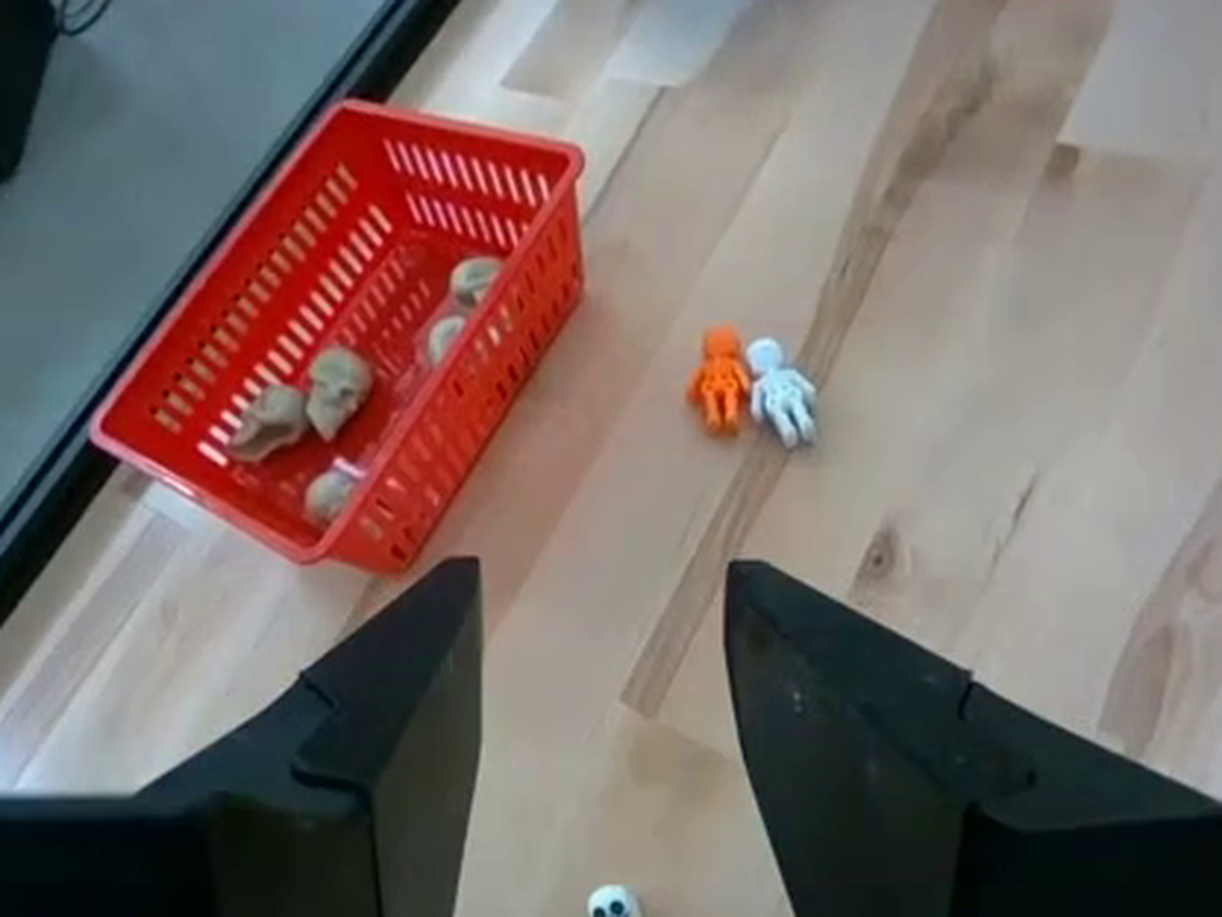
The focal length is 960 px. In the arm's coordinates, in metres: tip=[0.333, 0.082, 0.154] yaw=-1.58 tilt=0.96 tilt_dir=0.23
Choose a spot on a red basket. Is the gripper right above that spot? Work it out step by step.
Red basket: at (409, 192)
Spot straight below the gripper: (764, 844)
Error right in the image: about -0.100 m
Error up in the image: about 0.234 m
Image right, in the arm's axes = (cos(yaw), sin(yaw)) = (cos(-1.58), sin(-1.58)) = (-0.009, -1.000)
Image up, in the arm's axes = (-sin(yaw), cos(yaw)) = (1.000, -0.009)
Move = error right * image right + error up * image up = -0.100 * (-0.009, -1.000) + 0.234 * (1.000, -0.009) = (0.235, 0.098) m
New position = tip + move = (0.333, 0.082) + (0.235, 0.098) = (0.568, 0.180) m
Distance to move = sqrt(0.235^2 + 0.098^2) = 0.255 m
Lined up (within 0.02 m)? 0.255 >= 0.02, so no
